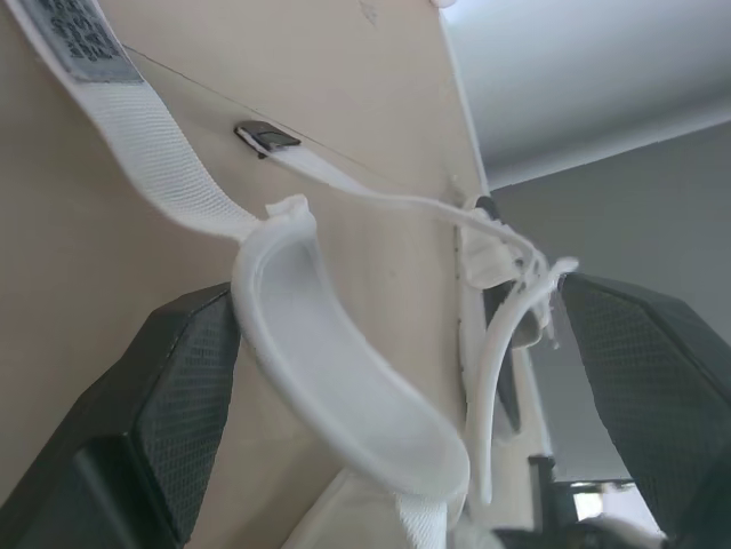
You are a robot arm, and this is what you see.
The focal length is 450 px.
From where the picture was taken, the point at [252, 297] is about 8.7 centimetres away.
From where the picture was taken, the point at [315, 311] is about 11.3 centimetres away.
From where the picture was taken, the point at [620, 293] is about 8.0 centimetres away.
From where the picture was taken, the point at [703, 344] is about 6.5 centimetres away.
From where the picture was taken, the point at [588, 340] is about 9.0 centimetres away.
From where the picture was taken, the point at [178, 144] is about 12.9 centimetres away.
